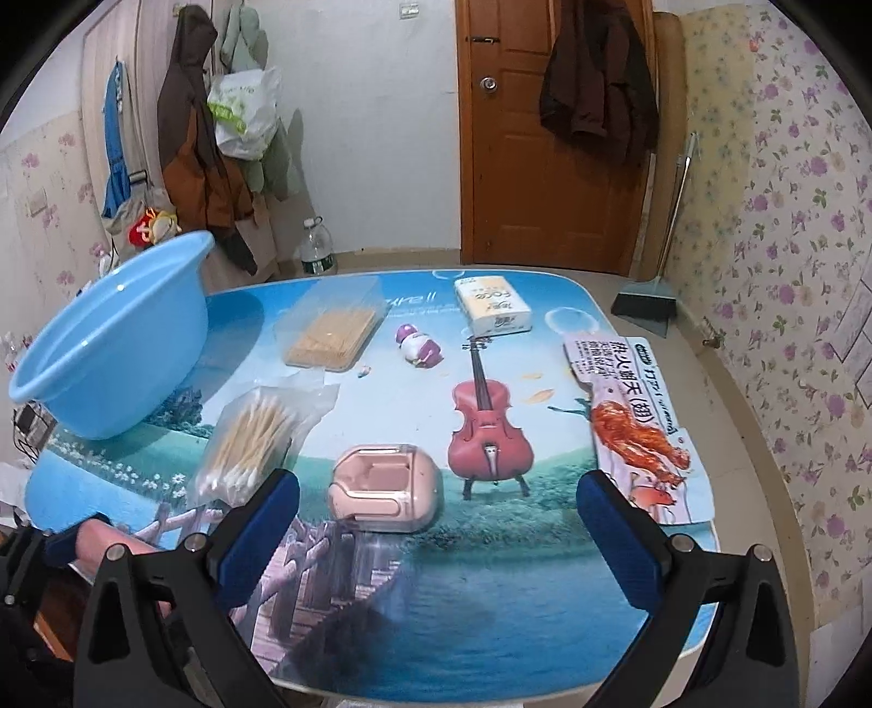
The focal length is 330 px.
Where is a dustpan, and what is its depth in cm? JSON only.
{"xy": [649, 303], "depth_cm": 116.1}
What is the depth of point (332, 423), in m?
0.194
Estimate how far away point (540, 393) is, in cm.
20.7
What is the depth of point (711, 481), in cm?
67.6
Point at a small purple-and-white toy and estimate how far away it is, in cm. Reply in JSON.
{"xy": [422, 352], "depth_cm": 22.0}
